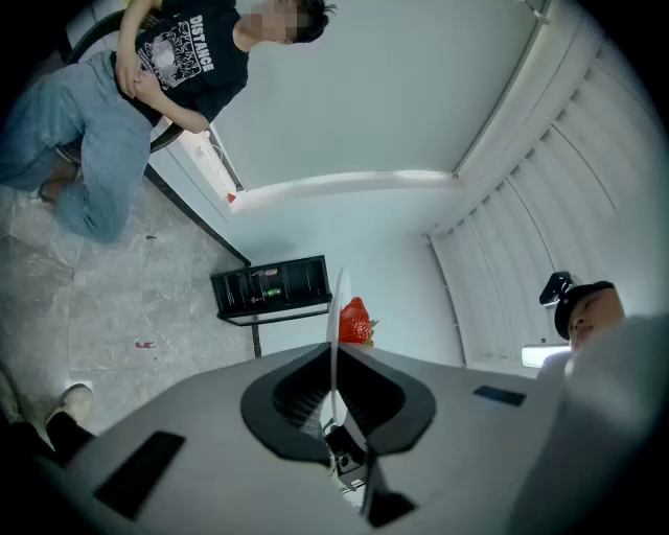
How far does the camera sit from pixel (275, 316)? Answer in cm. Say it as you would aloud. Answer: one hundred sixty centimetres
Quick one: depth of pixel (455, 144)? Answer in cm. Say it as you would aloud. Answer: ninety-five centimetres
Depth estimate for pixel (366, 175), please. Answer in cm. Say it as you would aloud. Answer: one hundred twenty-one centimetres
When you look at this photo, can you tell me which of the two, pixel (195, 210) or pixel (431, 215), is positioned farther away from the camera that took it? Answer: pixel (431, 215)
